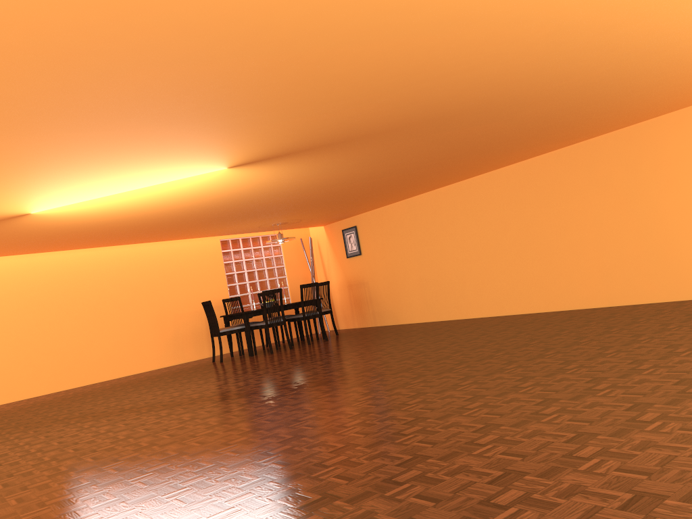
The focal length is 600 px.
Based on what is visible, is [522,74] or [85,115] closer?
[85,115]

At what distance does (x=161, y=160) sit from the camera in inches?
158

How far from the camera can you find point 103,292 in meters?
8.02

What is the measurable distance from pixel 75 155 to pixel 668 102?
4586 mm

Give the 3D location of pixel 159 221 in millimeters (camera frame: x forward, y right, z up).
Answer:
(6507, -2029, 407)

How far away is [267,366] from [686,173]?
4373 mm

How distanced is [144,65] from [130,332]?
6.31 m

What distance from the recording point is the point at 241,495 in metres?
2.13

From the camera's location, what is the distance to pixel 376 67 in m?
2.98

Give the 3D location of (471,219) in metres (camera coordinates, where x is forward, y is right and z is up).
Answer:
(7.40, 1.55, 0.49)

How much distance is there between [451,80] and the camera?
11.1 ft

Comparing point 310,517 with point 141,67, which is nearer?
point 310,517

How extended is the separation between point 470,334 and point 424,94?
9.58 feet

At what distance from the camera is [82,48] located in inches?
88.1

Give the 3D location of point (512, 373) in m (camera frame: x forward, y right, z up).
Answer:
(3.50, 0.97, -0.67)

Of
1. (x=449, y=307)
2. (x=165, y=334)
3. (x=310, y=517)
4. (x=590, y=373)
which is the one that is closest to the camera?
(x=310, y=517)

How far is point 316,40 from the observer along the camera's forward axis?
8.34 feet

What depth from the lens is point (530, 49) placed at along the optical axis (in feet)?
10.2

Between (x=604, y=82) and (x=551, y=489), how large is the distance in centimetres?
319

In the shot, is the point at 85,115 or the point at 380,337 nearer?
the point at 85,115

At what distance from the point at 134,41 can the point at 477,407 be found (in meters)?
2.15

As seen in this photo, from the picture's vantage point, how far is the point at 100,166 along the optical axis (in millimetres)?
3896

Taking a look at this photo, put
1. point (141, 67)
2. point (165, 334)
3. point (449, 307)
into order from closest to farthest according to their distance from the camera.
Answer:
1. point (141, 67)
2. point (449, 307)
3. point (165, 334)
